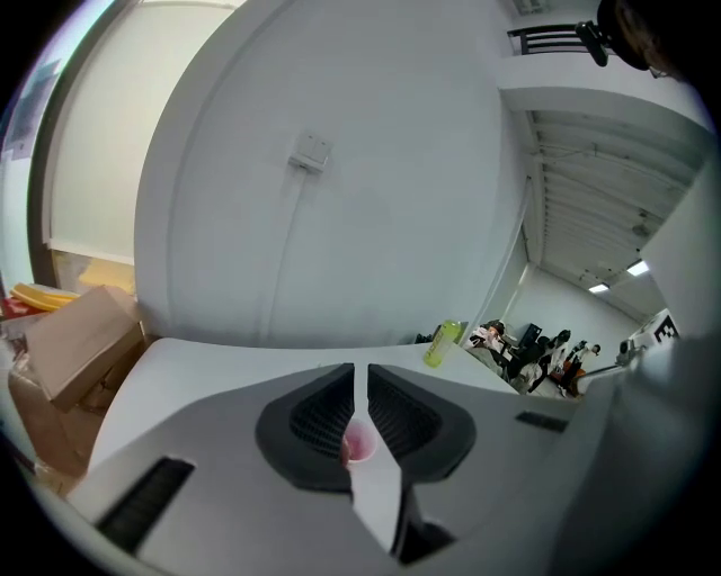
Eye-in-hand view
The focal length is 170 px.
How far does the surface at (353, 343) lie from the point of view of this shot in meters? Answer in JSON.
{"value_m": 0.697}
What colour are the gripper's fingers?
Black.
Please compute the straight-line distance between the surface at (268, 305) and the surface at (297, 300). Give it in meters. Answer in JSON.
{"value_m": 0.085}
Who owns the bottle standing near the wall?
I can't tell from the photo who owns it.
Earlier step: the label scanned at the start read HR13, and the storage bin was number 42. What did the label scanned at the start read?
HR13.
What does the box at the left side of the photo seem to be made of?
It seems to be made of cardboard.
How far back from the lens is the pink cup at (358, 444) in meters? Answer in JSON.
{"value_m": 0.225}
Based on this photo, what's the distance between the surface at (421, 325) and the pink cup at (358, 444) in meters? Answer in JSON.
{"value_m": 0.812}
